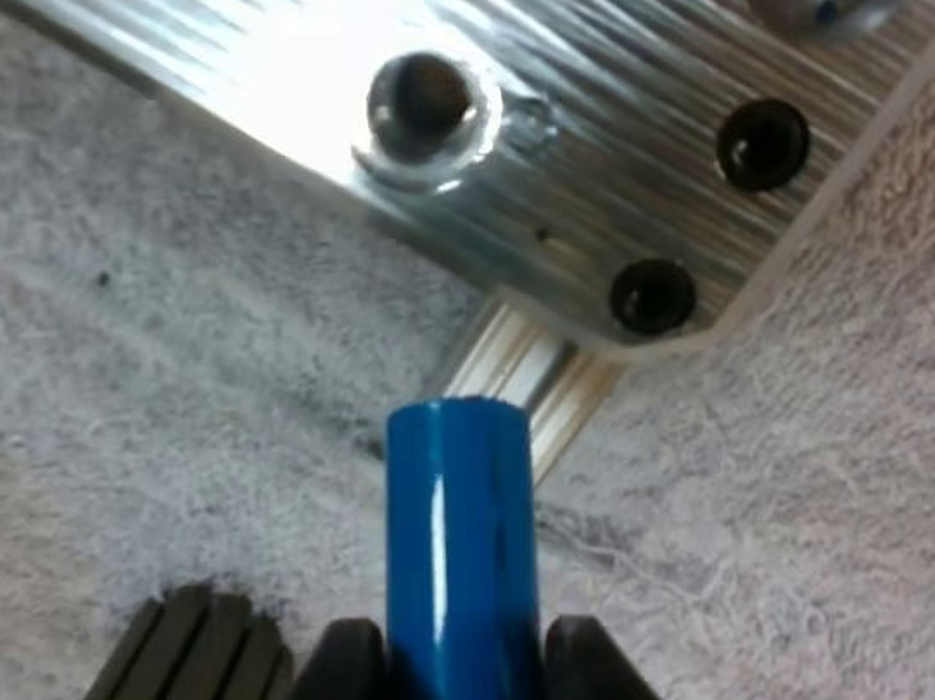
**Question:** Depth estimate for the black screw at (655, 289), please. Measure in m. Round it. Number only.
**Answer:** 0.13

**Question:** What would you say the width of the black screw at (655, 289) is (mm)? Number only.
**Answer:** 10

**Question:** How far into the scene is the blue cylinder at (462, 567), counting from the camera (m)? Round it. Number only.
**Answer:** 0.10

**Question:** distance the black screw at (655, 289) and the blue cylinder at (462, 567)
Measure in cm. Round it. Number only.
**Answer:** 5

